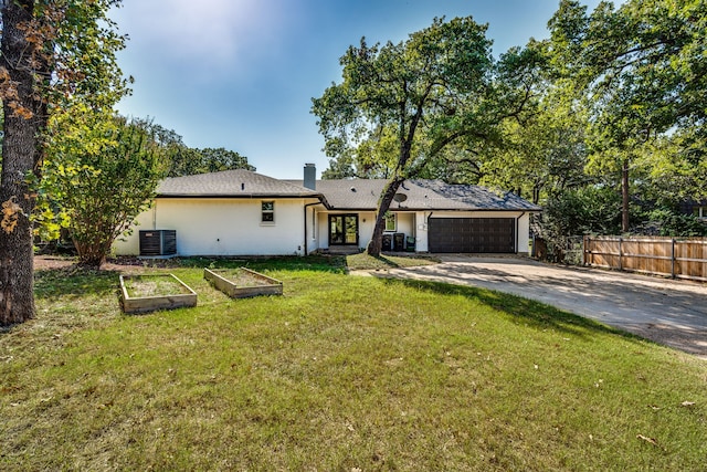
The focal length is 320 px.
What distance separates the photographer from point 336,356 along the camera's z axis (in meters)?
3.60

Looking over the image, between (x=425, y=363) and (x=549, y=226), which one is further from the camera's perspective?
(x=549, y=226)

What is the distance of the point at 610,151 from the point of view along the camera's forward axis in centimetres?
938

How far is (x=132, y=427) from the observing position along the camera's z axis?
7.62ft

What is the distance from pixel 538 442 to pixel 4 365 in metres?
4.85

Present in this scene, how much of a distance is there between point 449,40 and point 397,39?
196 centimetres

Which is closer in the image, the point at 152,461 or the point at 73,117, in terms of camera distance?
the point at 152,461

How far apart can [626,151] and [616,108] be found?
5.22ft

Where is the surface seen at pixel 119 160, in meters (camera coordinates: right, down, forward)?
(-6.47, -2.08, 8.77)

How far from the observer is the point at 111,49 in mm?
5250

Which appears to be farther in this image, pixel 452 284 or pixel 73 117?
pixel 452 284

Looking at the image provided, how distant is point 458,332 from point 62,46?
684cm

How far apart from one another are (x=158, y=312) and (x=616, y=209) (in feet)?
73.3

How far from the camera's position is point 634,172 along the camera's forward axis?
21016mm

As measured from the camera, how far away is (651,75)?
7957mm

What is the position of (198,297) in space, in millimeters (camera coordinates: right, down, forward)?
(-2915, 1162, 5945)

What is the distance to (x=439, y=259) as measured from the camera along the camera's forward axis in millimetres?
14281

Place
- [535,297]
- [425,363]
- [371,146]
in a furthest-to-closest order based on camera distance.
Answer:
[371,146]
[535,297]
[425,363]

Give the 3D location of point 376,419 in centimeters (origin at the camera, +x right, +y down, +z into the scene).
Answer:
(18, 146, 252)

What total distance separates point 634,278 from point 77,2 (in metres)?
14.8

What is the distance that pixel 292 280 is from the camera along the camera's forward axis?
788 cm

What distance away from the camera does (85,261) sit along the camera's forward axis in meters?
9.03

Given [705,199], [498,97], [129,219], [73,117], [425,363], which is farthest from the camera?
[705,199]
